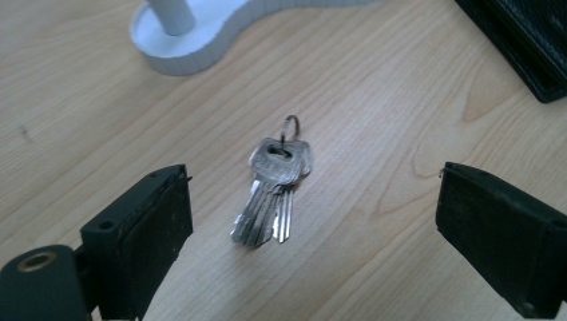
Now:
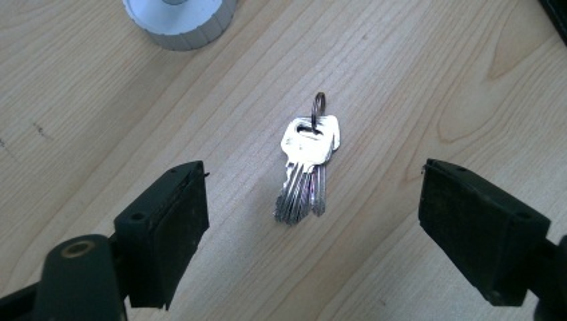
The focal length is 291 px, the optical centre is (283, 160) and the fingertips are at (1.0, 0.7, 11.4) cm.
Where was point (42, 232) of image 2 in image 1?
out of view
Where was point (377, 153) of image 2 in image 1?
[349, 182]
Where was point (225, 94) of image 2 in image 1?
[205, 115]
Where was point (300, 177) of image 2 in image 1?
[264, 197]
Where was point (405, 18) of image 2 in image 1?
[383, 63]
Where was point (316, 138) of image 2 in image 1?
[286, 159]
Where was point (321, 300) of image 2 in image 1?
out of view
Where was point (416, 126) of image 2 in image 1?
[390, 160]
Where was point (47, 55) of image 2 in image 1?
[54, 71]
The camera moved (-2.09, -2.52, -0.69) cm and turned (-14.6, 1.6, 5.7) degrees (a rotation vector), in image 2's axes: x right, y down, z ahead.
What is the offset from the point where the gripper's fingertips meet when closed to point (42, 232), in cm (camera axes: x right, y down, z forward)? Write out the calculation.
Match in image 1: out of view, so can't triangulate
Estimated depth: about 15.7 cm
Right of the camera: about -13.2 cm
Down from the camera: about 3.9 cm
From the fingertips = (right, down, depth) - fingertips = (-13.2, 3.9, 15.7) - (1.0, 0.7, 11.4) = (-14.2, 3.2, 4.3) cm
Between the fingers? no
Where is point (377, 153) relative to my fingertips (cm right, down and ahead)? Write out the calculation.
Match in image 1: (349, 182)
Lens distortion: small
Corrected for the turn = (349, 182) rotated by (14.6, -1.6, -5.7) degrees = (340, 101)
Parallax in y = 101 - 153 = -52 px
Pixels from centre = 101 - 160 = -59 px
Depth = (focal length * move down - pixels from centre * move ahead) / parallax = (291 * (-2.52) - (-59) * (-0.69)) / (-52) = (-733.32 - 40.71) / (-52) = -774.03 / (-52) = 14.9 cm
Right of the camera = (x - centre x) * depth / focal length = (377 - 283) * 14.9 / 291 = 4.8 cm
Down from the camera = (y - centre y) * depth / focal length = (153 - 160) * 14.9 / 291 = -0.4 cm
From the fingertips = (right, down, depth) - fingertips = (4.8, -0.4, 14.9) - (1.0, 0.7, 11.4) = (3.8, -1.1, 3.5) cm
Between the fingers? no
